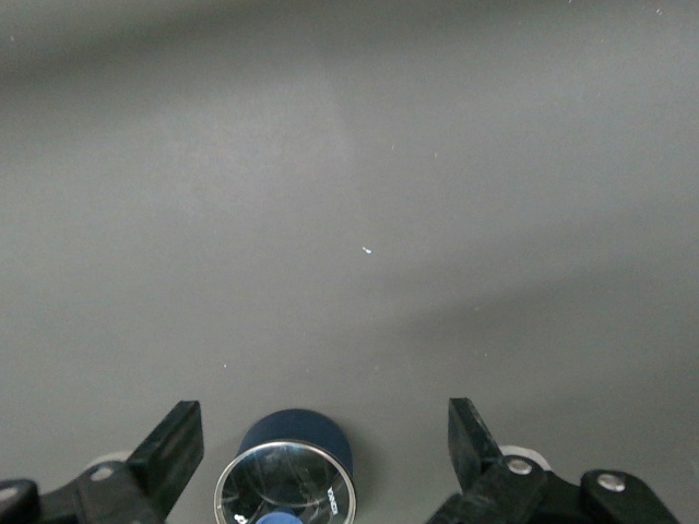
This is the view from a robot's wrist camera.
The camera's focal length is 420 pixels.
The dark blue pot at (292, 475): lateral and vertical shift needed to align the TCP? left by 66 mm / down by 228 mm
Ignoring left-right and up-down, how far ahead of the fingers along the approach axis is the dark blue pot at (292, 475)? 340 mm
